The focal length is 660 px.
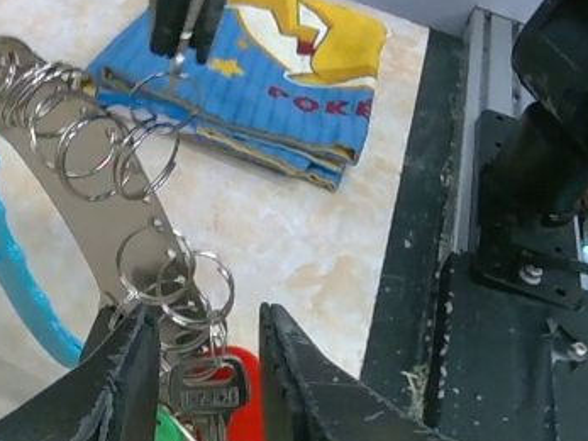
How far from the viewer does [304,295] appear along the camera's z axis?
376mm

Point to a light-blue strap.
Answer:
(4, 255)

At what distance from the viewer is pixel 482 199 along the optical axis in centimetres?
46.9

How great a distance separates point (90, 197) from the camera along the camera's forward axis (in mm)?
172

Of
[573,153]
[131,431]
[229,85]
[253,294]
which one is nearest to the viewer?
[131,431]

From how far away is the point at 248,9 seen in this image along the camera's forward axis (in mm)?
563

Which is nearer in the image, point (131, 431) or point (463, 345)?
point (131, 431)

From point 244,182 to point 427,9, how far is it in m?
0.41

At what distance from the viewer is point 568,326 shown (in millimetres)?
410

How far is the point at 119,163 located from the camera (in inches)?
6.72

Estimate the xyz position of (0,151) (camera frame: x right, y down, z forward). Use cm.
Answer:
(-17.8, -4.2, 38.5)

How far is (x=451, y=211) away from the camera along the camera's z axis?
0.48 m

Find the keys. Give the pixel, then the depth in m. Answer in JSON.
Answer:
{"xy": [217, 399], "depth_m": 0.190}

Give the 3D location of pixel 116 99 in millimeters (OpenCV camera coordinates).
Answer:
(-118, -80, 430)

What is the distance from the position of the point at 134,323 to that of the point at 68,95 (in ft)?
0.25

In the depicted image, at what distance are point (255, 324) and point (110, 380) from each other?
258 millimetres

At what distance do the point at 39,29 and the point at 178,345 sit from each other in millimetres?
394

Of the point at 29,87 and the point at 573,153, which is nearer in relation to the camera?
the point at 29,87

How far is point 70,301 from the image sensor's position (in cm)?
32.5

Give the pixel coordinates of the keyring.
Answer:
[99,195]
